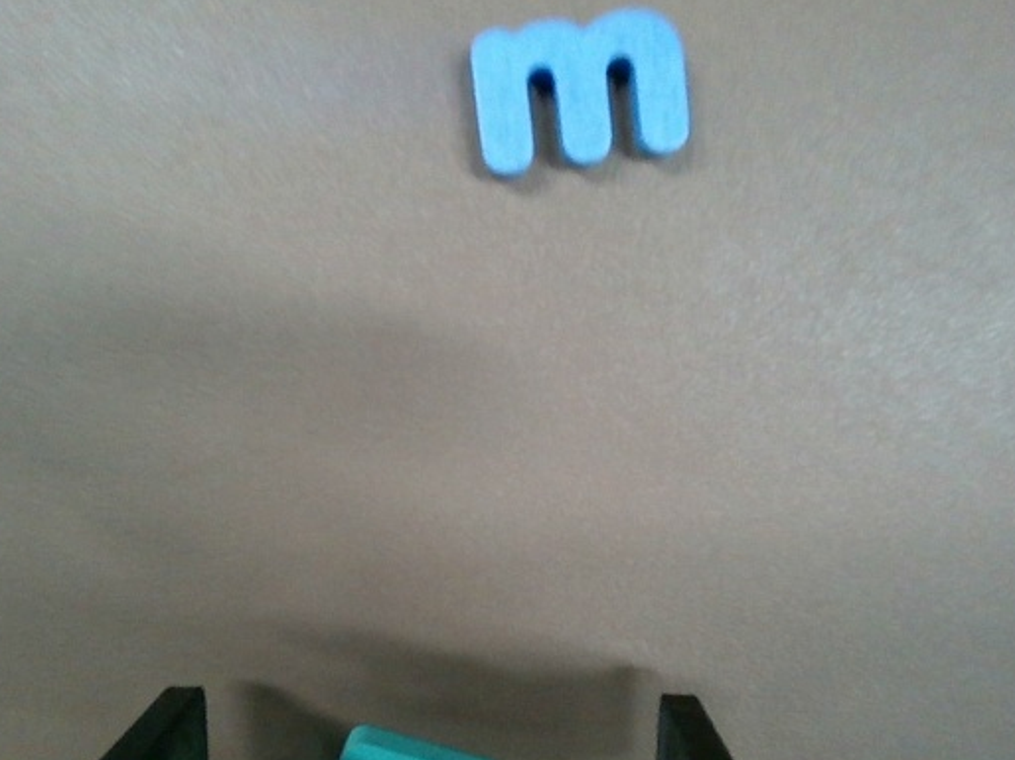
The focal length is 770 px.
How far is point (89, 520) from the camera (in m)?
0.151
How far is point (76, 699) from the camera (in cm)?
15.6
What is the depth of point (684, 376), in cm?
14.4
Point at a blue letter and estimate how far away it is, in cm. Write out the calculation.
Location: (636, 38)
Opposite edges: (572, 24), (591, 163)
Size in the image = √((591 - 572)² + (163 - 24)²) = 140 px
True size ≈ 2.3 cm
Distance from the camera = focal length × true size / size in the image = 770 × 2.3 / 140 = 12.6 cm
